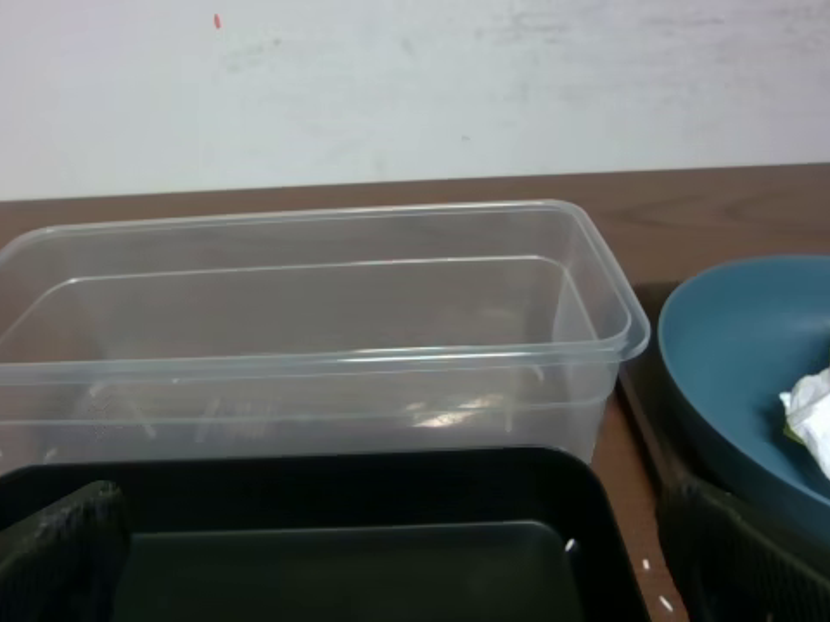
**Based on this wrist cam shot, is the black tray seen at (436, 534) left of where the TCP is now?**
No

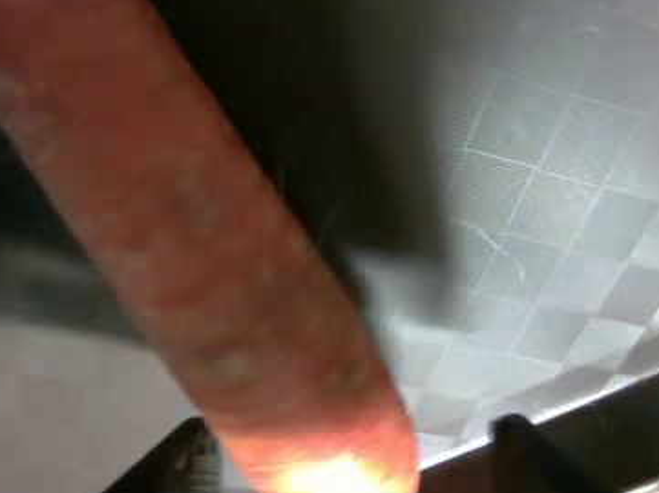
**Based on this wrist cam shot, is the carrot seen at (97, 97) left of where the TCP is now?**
Yes

